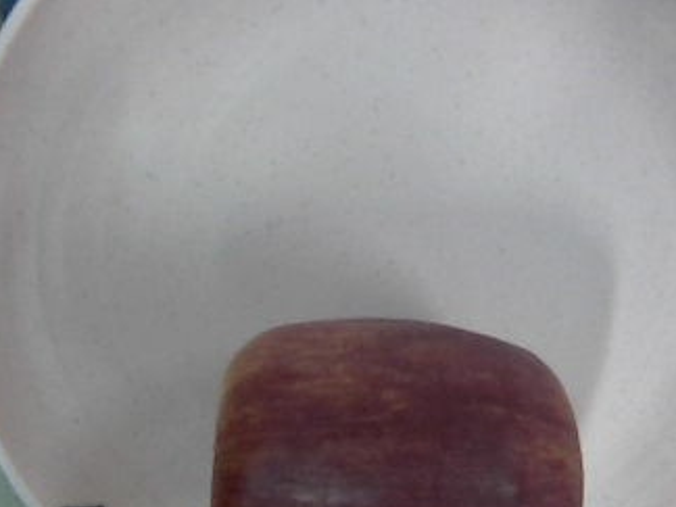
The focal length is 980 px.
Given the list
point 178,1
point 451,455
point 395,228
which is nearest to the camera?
point 451,455

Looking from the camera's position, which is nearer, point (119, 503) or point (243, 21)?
point (243, 21)

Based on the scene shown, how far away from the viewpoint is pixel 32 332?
0.21m

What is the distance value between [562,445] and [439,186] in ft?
0.23

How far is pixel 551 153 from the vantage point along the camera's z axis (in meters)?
0.21

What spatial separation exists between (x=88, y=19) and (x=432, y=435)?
0.10 meters

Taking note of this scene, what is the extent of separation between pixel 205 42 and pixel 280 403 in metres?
0.08

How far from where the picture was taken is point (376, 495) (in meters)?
0.16

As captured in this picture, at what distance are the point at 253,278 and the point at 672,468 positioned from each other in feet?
0.36

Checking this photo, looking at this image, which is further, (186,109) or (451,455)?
(186,109)

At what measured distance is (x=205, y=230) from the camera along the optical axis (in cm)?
21.7

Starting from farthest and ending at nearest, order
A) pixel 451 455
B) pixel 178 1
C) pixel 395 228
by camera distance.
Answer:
pixel 395 228 → pixel 178 1 → pixel 451 455

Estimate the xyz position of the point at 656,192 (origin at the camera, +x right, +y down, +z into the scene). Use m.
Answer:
(0.070, -0.013, 0.216)

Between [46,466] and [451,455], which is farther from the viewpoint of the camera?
[46,466]

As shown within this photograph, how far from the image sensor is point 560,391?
0.599ft

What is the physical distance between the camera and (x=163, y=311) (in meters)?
0.22

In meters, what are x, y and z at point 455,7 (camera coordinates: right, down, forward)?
(0.024, -0.051, 0.203)

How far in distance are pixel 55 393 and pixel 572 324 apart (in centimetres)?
11.9

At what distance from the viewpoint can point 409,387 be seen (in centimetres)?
16.9

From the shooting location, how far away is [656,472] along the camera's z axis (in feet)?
0.76

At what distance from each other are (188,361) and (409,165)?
0.224 ft

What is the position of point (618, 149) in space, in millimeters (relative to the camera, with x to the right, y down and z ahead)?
(61, -22, 213)

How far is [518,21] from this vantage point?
8.05 inches
